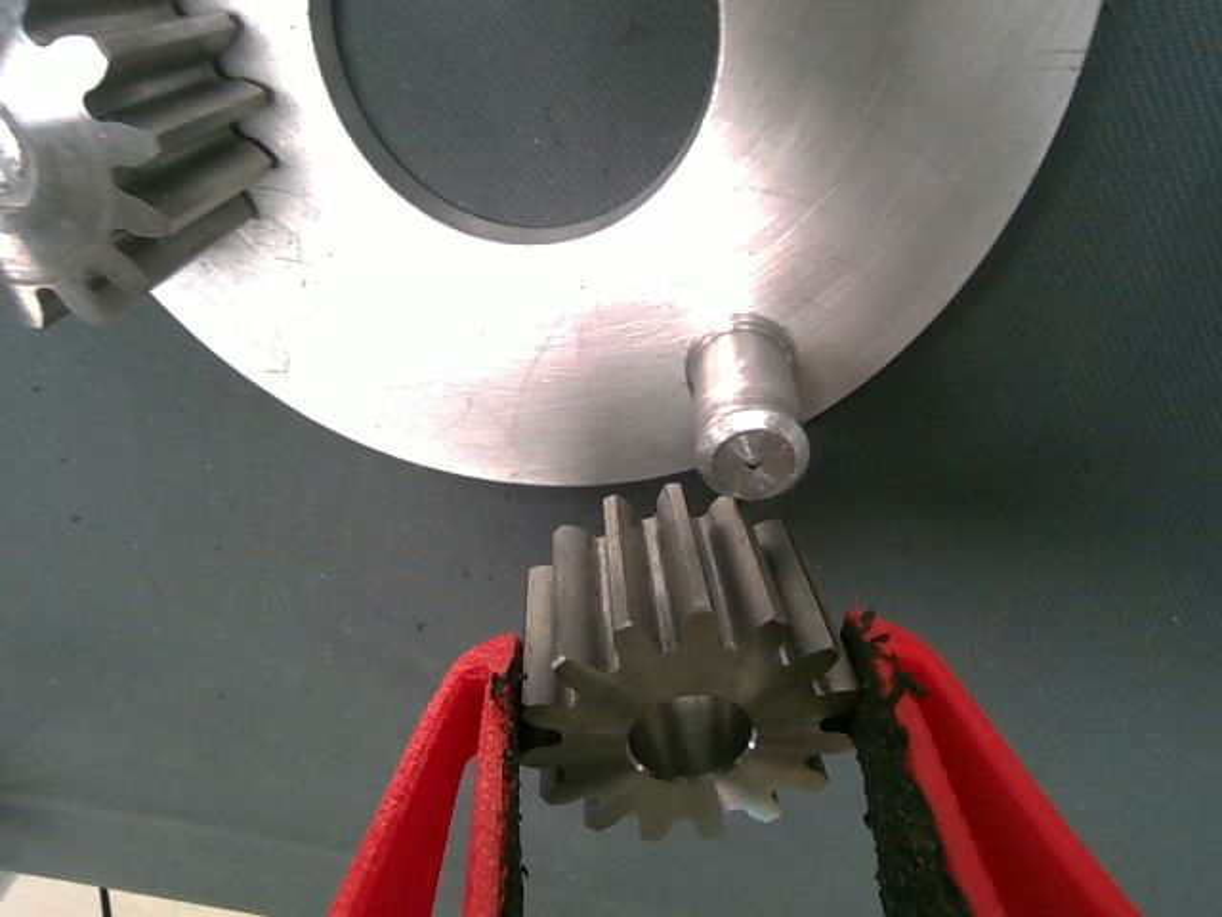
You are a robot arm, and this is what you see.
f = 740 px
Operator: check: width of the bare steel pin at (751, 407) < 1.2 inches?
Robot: Yes.
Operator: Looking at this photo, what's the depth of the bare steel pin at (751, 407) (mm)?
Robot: About 93 millimeters from the camera.
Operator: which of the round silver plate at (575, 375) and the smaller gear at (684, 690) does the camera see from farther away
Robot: The round silver plate is the more distant one.
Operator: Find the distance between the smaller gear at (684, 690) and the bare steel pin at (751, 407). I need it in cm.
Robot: Roughly 3.5 centimeters in a straight line.
